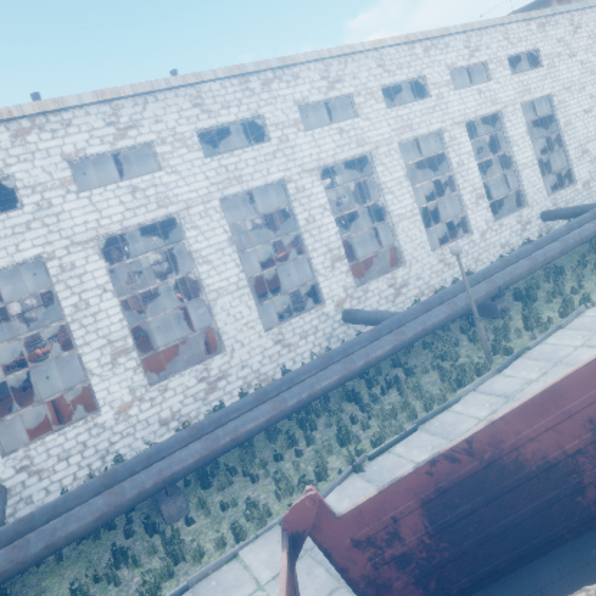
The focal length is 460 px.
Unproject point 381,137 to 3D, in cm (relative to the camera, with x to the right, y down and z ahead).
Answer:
(347, -698, 1979)

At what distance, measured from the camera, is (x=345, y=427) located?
12.2m

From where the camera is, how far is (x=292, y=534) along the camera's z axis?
16.5 ft

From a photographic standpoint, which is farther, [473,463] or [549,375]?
[549,375]

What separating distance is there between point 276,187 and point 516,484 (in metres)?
33.9

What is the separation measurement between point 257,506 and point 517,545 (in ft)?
21.3

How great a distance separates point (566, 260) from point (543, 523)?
18.2 meters

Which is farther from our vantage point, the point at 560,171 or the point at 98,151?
the point at 560,171

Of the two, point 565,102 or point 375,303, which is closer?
point 375,303

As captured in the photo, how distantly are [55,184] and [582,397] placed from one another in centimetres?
1367

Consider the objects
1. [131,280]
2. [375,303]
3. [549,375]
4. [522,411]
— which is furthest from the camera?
[131,280]

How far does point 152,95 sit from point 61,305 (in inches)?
298

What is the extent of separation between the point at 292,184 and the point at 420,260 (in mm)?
7023

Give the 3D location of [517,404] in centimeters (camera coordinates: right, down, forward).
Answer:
(201, 96, 475)

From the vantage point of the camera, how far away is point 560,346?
13566mm

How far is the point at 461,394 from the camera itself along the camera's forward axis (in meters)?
12.5

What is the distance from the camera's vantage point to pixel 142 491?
10.3m

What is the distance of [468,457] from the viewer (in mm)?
4853

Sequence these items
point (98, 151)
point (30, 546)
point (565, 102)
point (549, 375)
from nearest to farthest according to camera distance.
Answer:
point (30, 546) → point (549, 375) → point (98, 151) → point (565, 102)

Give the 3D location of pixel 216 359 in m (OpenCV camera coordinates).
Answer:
(-2.91, 2.08, 15.90)

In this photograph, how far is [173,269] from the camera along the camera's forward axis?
33345 millimetres

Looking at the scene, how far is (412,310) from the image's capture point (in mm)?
16137

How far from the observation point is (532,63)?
87.2ft
